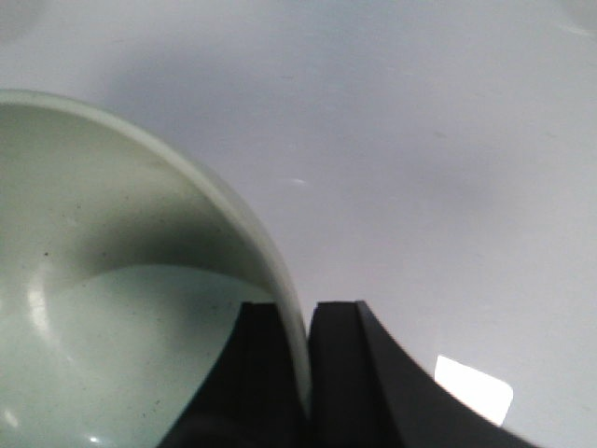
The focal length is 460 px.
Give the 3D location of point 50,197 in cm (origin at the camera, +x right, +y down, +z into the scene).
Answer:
(-7.7, -0.5, 14.6)

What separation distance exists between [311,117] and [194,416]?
168 millimetres

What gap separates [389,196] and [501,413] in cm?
10.7

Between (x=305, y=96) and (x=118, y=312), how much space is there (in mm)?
129

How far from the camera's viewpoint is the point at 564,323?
0.201 metres

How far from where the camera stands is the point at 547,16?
0.660 feet

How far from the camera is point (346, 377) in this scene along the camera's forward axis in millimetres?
88

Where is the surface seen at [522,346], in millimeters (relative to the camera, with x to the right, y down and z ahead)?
(100, 59, 204)

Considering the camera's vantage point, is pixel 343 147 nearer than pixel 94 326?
No

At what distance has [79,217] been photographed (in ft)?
0.490

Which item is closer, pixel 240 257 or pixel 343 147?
pixel 240 257

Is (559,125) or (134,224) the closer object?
(134,224)

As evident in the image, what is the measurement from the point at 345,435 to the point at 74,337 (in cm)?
11.4

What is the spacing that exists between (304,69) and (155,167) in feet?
0.351

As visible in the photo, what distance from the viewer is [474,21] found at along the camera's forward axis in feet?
0.679

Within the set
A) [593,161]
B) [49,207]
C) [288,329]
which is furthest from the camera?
[593,161]

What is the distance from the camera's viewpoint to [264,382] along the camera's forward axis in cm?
8.4

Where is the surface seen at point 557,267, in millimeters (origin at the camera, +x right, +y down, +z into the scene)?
(114, 23, 201)

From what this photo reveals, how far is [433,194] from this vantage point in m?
0.211

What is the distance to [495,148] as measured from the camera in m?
0.206

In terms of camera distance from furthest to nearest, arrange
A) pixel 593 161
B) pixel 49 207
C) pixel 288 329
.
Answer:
pixel 593 161, pixel 49 207, pixel 288 329

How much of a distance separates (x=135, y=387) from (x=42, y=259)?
0.052m

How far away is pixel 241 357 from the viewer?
91 millimetres
